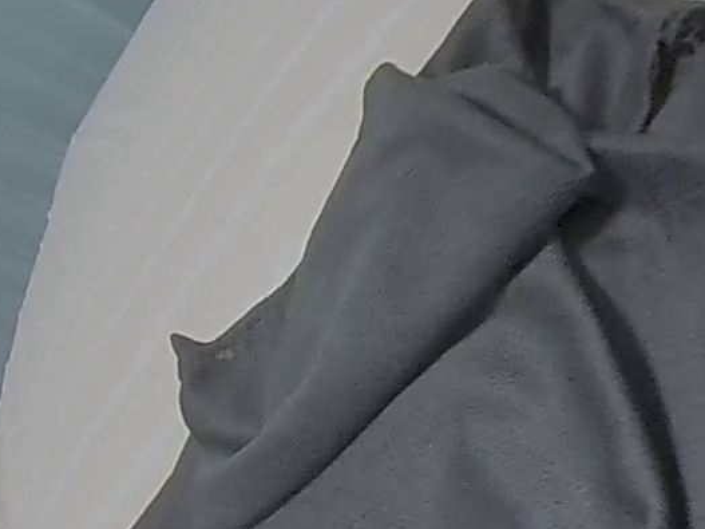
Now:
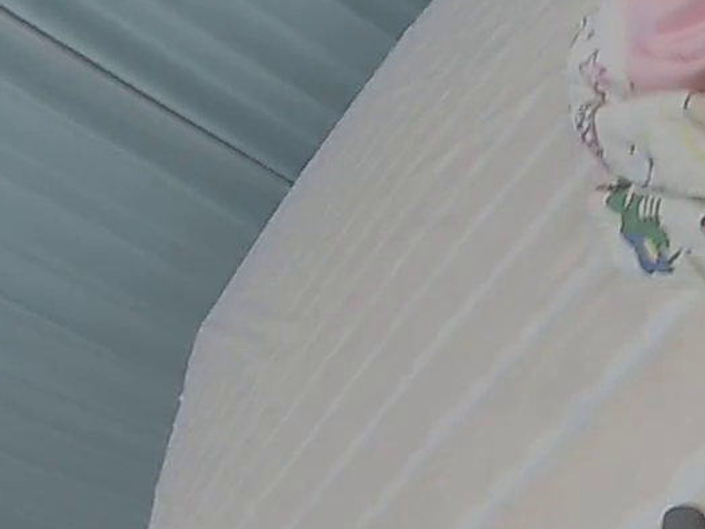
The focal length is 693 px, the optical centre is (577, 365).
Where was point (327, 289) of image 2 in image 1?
[185, 59]
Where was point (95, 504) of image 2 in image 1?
out of view
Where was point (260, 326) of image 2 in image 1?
[122, 117]
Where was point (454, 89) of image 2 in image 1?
out of view
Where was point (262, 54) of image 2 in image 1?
out of view
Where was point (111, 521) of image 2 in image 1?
out of view
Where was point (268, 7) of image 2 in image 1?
out of view
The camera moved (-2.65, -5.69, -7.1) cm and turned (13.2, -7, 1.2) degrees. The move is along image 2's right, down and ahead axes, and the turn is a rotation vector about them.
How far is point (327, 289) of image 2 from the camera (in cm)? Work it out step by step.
In image 1: (185, 59)
Lens distortion: too large to triangulate
Depth ≈ 73.7 cm
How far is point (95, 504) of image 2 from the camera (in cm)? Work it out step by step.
In image 1: out of view, so can't triangulate
Depth ≈ 190.6 cm
